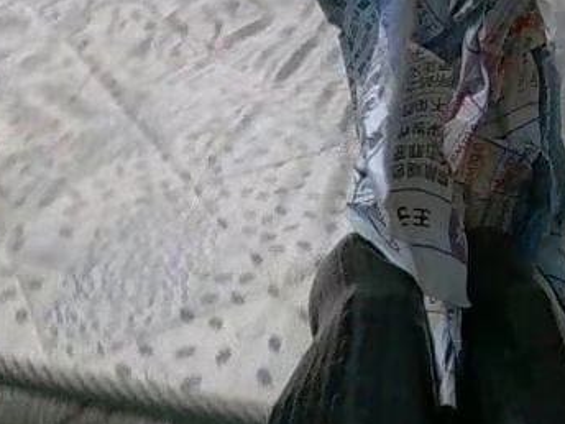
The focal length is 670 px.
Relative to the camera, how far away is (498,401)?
58mm

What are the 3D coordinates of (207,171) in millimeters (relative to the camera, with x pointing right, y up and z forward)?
(-43, 24, 405)

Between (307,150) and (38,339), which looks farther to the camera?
(307,150)

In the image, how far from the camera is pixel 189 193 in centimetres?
38.6

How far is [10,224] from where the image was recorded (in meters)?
0.37

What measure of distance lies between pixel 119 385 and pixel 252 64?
1.104 feet

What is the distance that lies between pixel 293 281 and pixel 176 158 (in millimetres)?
143

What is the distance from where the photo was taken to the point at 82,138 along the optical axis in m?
0.45

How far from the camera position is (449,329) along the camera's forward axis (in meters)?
0.07

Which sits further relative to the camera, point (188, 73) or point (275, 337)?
point (188, 73)

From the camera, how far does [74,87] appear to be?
1.726ft

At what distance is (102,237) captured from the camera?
0.35 m

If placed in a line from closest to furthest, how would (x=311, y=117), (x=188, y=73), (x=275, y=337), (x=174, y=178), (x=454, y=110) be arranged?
(x=454, y=110)
(x=275, y=337)
(x=174, y=178)
(x=311, y=117)
(x=188, y=73)

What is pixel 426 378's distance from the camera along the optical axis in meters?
0.06

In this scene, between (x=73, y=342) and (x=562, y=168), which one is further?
(x=73, y=342)

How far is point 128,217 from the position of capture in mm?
369

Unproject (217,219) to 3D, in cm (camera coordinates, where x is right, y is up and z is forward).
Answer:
(-3.4, -0.4, 36.2)

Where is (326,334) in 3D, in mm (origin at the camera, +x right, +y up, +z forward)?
(4, -12, 66)

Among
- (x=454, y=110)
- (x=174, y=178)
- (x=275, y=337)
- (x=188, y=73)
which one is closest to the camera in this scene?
(x=454, y=110)

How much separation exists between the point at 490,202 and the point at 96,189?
13.06 inches

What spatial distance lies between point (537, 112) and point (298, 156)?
12.76 inches

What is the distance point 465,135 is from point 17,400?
24.8 centimetres

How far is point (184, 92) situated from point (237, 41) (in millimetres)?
112
